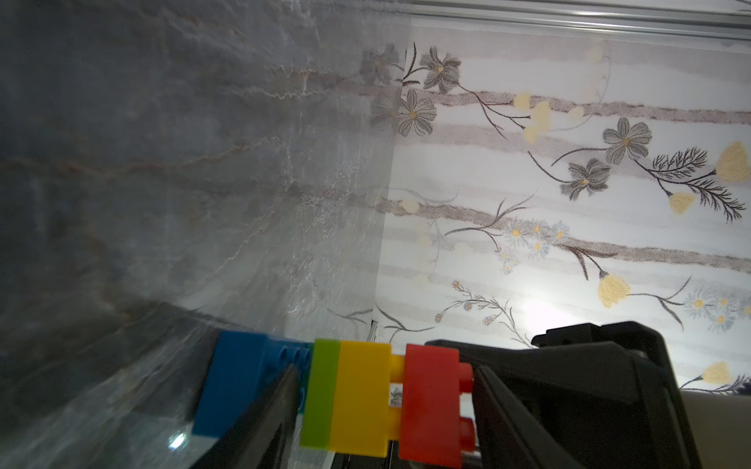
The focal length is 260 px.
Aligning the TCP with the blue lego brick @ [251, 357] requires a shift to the left.
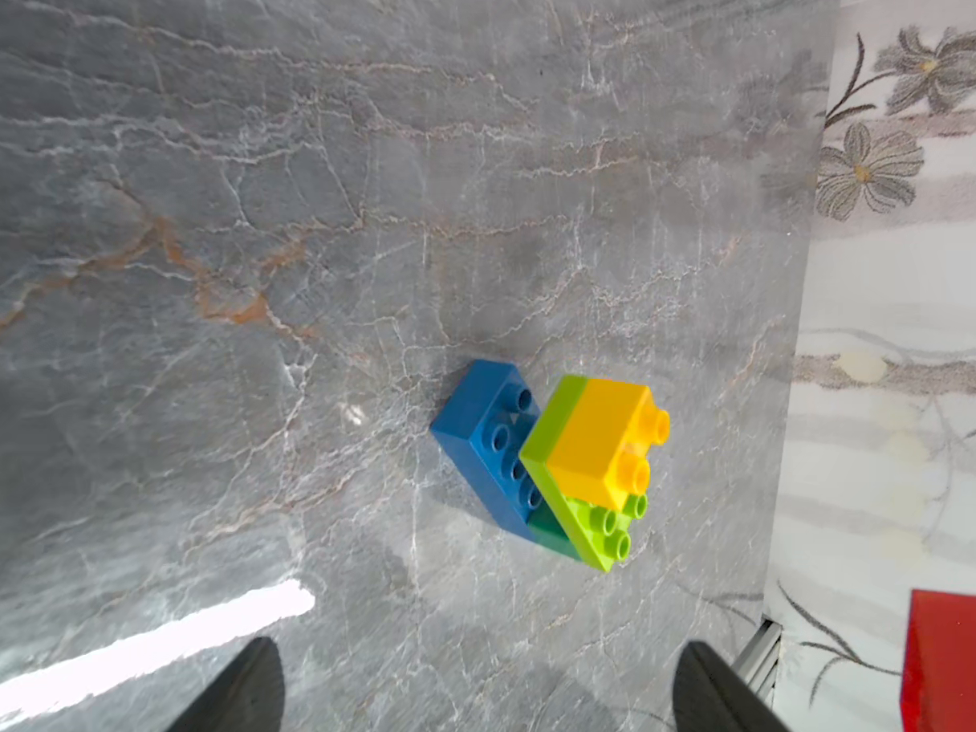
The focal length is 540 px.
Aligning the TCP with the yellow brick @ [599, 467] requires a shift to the right.
